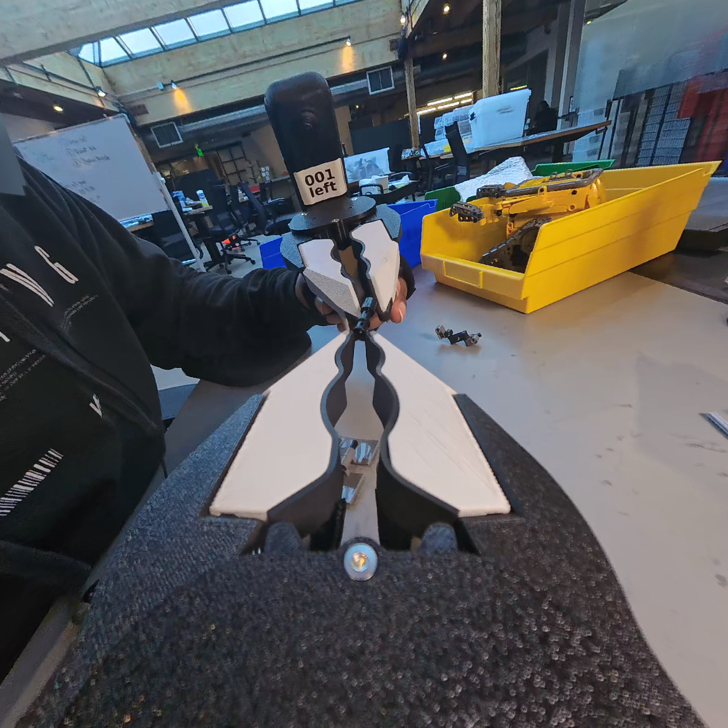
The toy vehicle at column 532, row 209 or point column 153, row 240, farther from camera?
point column 153, row 240

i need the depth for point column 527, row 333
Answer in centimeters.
33.2 cm

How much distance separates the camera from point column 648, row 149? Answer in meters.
3.847 m

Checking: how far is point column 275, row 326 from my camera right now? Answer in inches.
14.7 in

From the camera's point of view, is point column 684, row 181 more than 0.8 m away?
no

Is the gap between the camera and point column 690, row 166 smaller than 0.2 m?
no

